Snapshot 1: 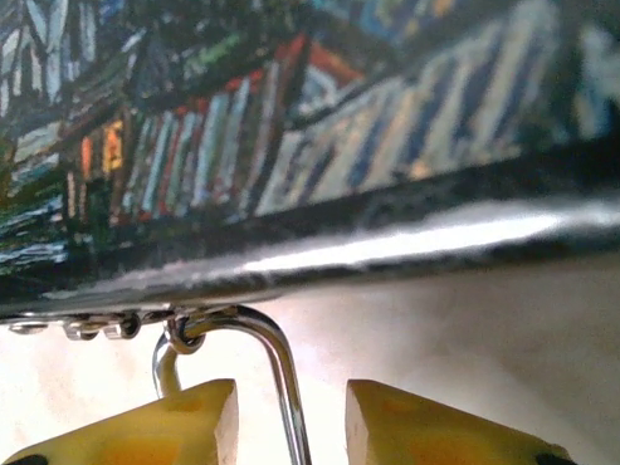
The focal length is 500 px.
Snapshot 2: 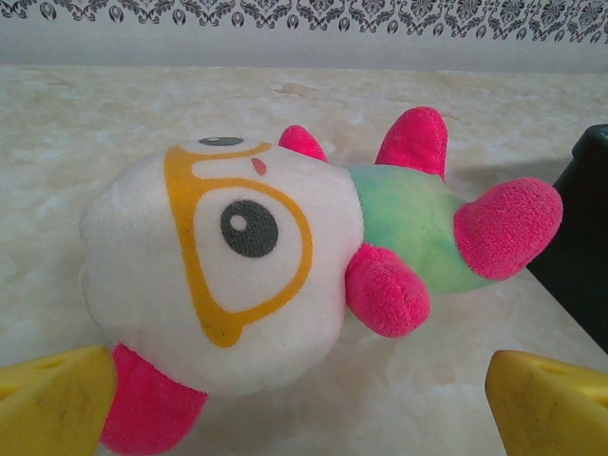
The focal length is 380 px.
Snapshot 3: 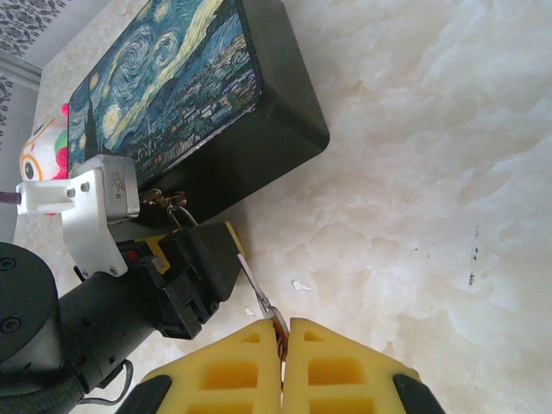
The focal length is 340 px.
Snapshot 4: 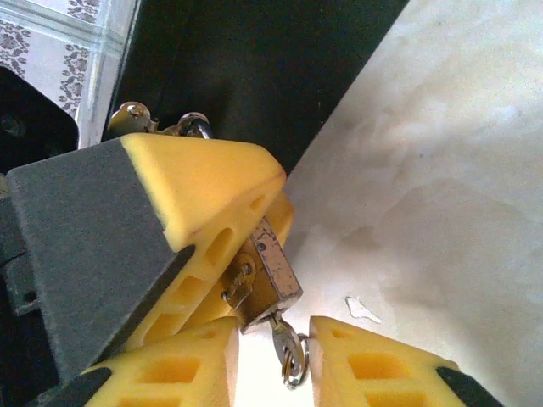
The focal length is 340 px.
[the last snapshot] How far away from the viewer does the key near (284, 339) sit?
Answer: 10.2 cm.
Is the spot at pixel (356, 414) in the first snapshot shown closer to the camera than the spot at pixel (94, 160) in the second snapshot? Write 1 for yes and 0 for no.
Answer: 1
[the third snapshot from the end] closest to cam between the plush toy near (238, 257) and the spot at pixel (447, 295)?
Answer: The plush toy near (238, 257).
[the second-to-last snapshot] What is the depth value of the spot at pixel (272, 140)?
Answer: 22.6 cm.
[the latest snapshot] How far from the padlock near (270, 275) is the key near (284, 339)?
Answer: 2.3 cm.
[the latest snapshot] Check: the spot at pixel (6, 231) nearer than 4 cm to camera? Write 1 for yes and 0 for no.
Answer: 0
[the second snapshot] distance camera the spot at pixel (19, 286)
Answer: 18.8 cm.
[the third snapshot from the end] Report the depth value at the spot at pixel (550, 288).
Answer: 22.0 cm.
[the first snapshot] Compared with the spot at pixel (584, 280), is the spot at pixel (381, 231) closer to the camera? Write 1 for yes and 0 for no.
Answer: 1
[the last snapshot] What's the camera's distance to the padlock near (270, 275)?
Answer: 9.5 cm.
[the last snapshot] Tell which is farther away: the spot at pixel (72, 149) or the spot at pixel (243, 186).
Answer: The spot at pixel (72, 149).
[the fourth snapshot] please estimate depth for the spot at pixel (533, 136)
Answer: 8.3 cm.
